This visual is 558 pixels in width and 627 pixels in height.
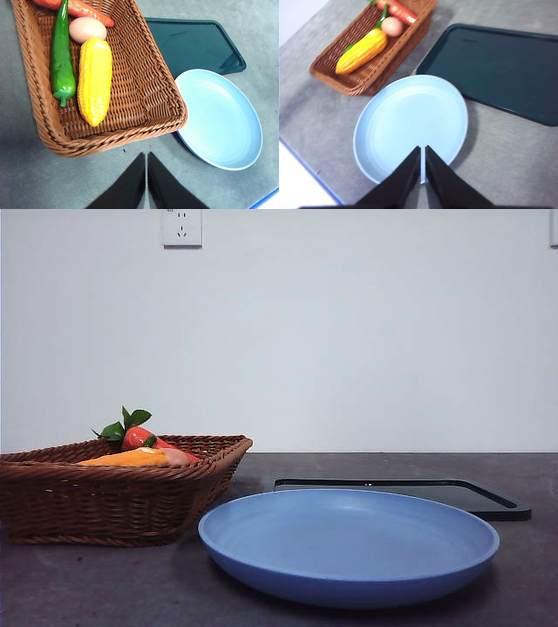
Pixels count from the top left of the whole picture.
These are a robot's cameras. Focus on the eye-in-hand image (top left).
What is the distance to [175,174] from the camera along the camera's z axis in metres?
0.333

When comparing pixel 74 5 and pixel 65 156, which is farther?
pixel 74 5

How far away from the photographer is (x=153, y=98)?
1.143 ft

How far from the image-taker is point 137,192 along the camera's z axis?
0.086 meters

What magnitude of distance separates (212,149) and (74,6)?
0.336m

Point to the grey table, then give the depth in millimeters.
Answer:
(29, 182), 260 millimeters

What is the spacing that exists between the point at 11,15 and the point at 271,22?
2.622 ft

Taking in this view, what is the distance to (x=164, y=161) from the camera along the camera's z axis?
33.7cm

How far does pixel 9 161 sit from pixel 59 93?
9.8 centimetres

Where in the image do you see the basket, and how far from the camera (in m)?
(148, 93), 0.356 m

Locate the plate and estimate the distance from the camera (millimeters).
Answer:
[219, 120], 420 millimeters

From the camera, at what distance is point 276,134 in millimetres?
468

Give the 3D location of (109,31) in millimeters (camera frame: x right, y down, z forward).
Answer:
(-57, -139, 416)

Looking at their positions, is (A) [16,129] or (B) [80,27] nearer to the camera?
(A) [16,129]

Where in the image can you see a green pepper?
(61, 63)

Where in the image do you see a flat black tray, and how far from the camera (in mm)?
(195, 44), 515 mm

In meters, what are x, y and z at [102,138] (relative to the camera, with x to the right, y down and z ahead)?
(-0.043, 0.040, 0.257)

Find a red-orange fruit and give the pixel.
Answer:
(72,4)

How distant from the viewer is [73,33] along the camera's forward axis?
34.6cm

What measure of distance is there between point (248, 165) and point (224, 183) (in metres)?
0.053

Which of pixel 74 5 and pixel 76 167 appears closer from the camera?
pixel 76 167

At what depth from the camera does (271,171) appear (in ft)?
1.341

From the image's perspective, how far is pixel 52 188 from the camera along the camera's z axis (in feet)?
0.870
